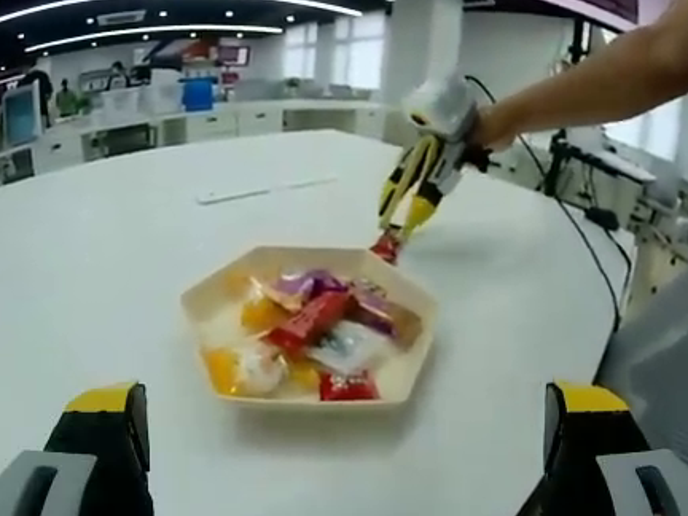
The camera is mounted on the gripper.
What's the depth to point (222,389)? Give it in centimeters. It's about 19.4 centimeters away.
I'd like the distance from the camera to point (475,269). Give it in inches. The depth is 15.9 inches.
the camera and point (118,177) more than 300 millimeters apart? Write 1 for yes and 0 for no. 1
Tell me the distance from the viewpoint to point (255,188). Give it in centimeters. I'd say 61.5 centimeters.
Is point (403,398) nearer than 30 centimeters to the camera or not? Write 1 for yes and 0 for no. 1
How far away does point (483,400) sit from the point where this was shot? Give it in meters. 0.227 meters from the camera.
